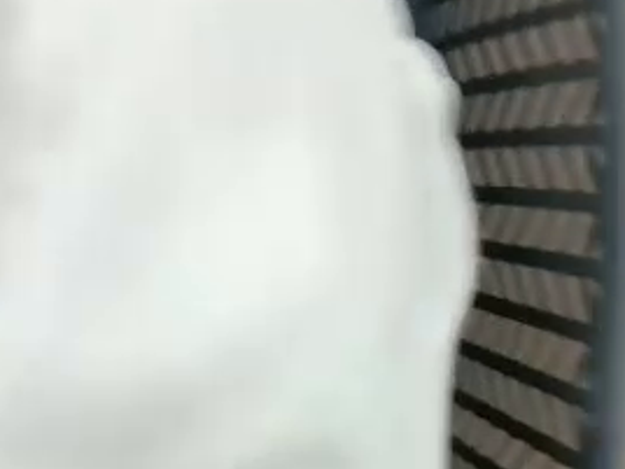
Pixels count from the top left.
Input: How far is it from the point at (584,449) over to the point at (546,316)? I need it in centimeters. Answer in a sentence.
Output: The estimated distance from the point at (546,316) to the point at (584,449) is 4.0 centimeters.
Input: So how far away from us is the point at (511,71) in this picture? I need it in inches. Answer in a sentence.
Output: The camera is separated from the point at (511,71) by 10.1 inches.
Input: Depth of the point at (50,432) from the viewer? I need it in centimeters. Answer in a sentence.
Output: The range from the camera to the point at (50,432) is 12.1 centimeters.
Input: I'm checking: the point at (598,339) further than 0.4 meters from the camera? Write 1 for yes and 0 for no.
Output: 0
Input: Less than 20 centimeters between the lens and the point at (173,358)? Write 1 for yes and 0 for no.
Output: 1
